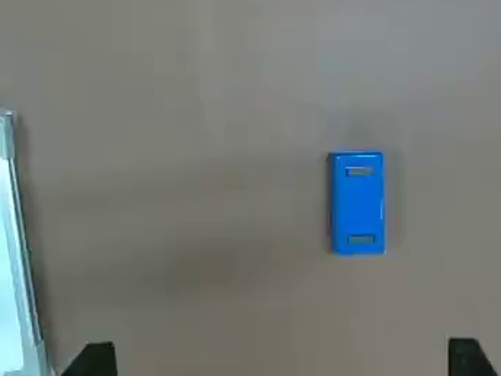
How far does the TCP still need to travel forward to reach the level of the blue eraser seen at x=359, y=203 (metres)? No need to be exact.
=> About 0.43 m.
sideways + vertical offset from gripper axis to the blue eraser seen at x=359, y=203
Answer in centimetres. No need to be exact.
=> 5 cm to the right / 6 cm down.
